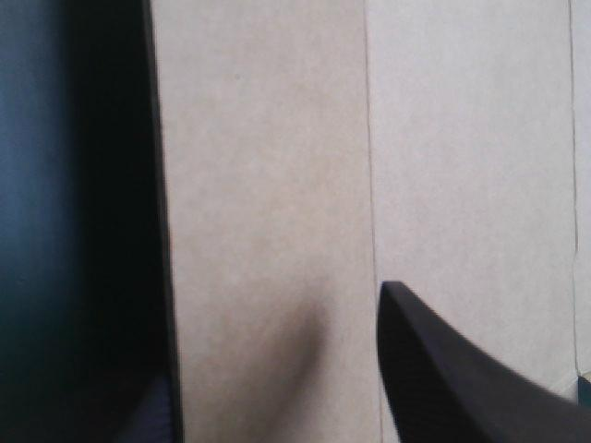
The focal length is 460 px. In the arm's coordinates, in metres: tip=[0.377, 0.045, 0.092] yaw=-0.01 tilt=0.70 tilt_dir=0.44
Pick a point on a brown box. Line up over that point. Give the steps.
Brown box: pixel (268, 185)
Where the gripper would land: (298, 318)
Offset right in the picture ~ -0.011 m
Offset up in the picture ~ 0.037 m
Picture right, in the arm's axes = (cos(yaw), sin(yaw)) = (cos(-0.01), sin(-0.01)) = (1.000, -0.010)
Picture up, in the arm's axes = (-sin(yaw), cos(yaw)) = (0.010, 1.000)
Move = offset right * picture right + offset up * picture up = -0.011 * (1.000, -0.010) + 0.037 * (0.010, 1.000) = (-0.011, 0.037) m
New position = tip + move = (0.377, 0.045) + (-0.011, 0.037) = (0.366, 0.082) m
Distance to move = sqrt((-0.011)**2 + 0.037**2) = 0.039 m
Lined up before the move (within 0.02 m)? 0.039 >= 0.02, so no
